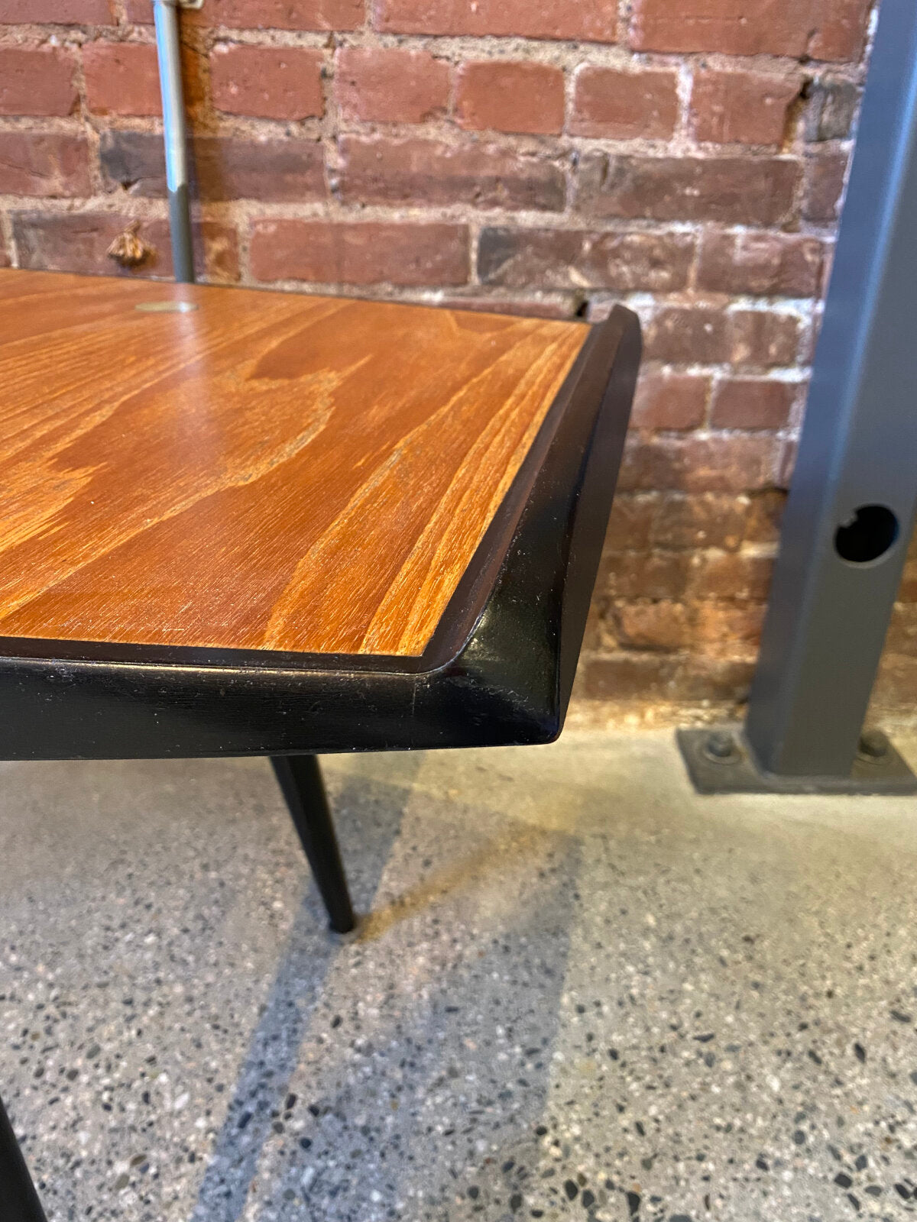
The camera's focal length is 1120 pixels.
Q1. Along whichever side is longest, how long is the brick at (x=446, y=175)? I need it in centimetres.
A1. 20.9cm

Q2. How far away from the viewer does the brick at (x=446, y=175) sit? I need it in centimetres.
A2. 104.3cm

Q3. What's the black tapered table leg at (x=315, y=834)'s width? I need it in centimetres.
A3. 3.0cm

Q4. What's the depth to the black tapered table leg at (x=315, y=834)? I need it in centimetres.
A4. 96.0cm

